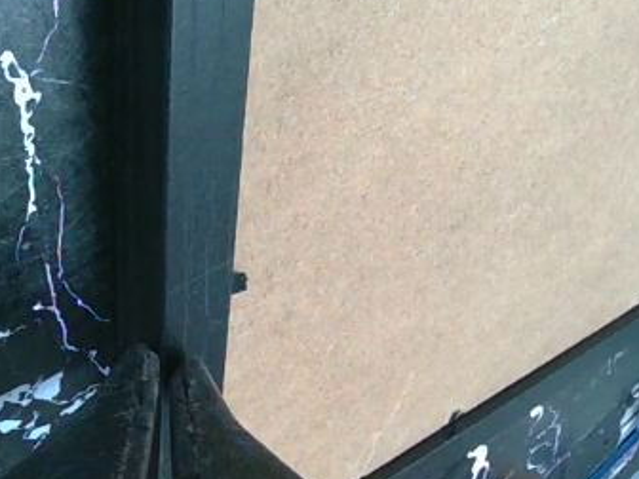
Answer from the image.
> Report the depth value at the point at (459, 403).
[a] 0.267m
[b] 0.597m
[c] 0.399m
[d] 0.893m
[a] 0.267m
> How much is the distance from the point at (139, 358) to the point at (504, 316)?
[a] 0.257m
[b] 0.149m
[b] 0.149m
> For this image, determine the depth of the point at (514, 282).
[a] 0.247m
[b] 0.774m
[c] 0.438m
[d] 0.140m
[a] 0.247m
